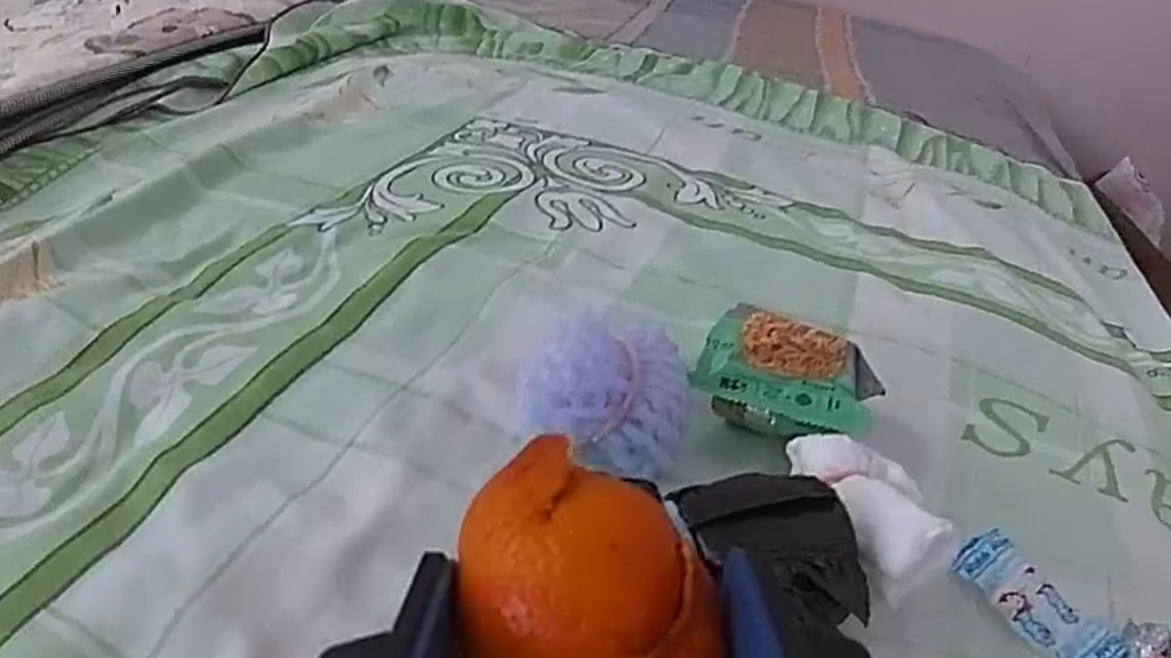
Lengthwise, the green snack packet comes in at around 7.5 centimeters.
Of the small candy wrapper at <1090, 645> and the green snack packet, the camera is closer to the small candy wrapper.
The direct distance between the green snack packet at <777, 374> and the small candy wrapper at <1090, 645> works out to 17.2 centimeters.
